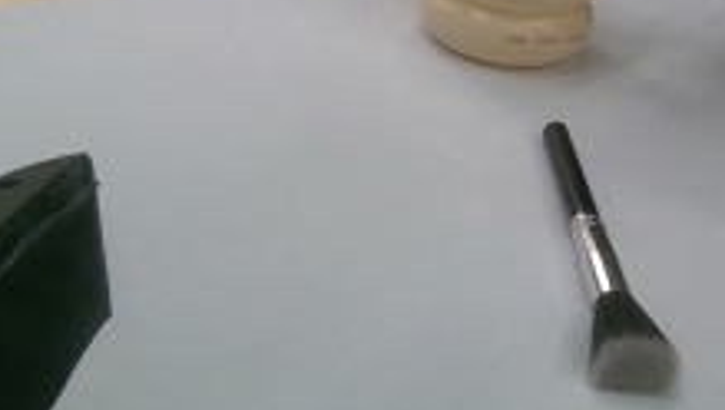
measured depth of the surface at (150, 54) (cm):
37
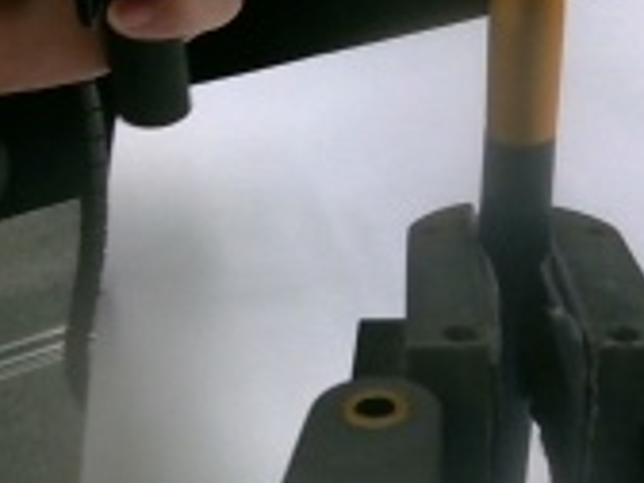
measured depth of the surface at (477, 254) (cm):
8
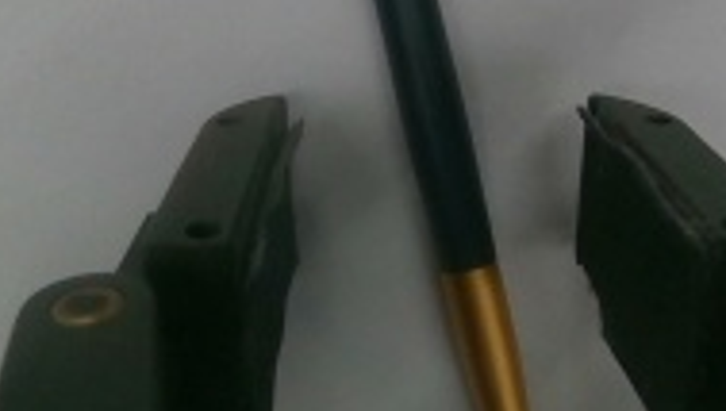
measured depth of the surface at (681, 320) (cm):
7
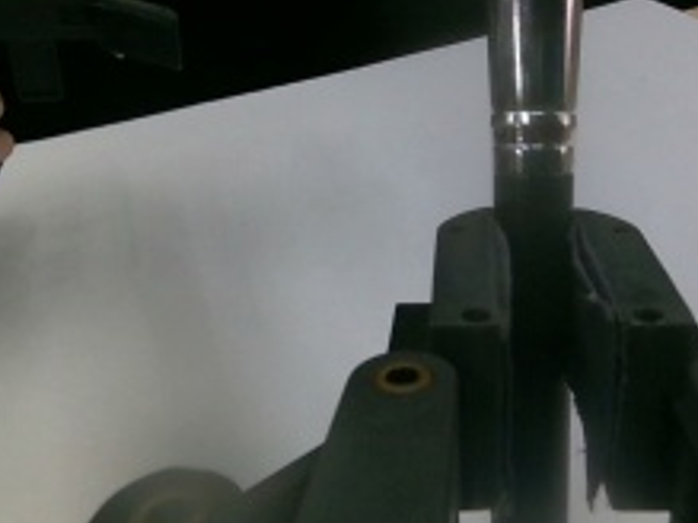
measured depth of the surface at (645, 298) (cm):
7
